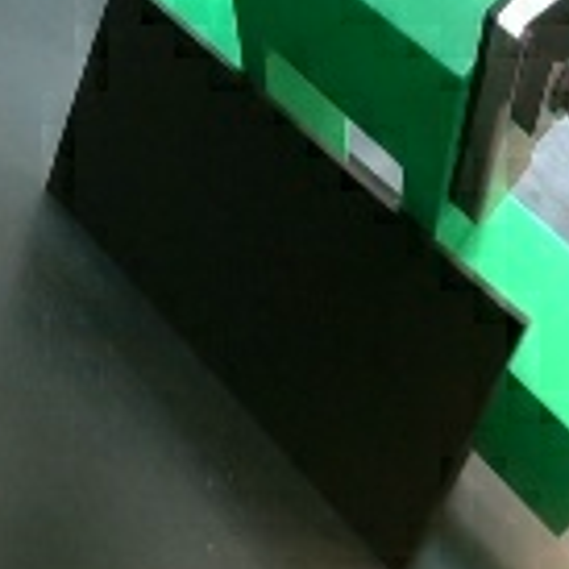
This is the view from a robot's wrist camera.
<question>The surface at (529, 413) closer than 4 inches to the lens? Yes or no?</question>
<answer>no</answer>
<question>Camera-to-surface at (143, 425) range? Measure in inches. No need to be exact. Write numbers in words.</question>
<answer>five inches</answer>
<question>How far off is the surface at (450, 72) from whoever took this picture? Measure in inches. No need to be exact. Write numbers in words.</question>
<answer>six inches</answer>
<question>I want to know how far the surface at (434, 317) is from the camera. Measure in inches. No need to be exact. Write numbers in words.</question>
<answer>five inches</answer>
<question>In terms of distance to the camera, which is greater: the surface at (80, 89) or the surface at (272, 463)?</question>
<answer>the surface at (80, 89)</answer>
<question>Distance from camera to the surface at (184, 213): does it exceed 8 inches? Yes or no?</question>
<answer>no</answer>
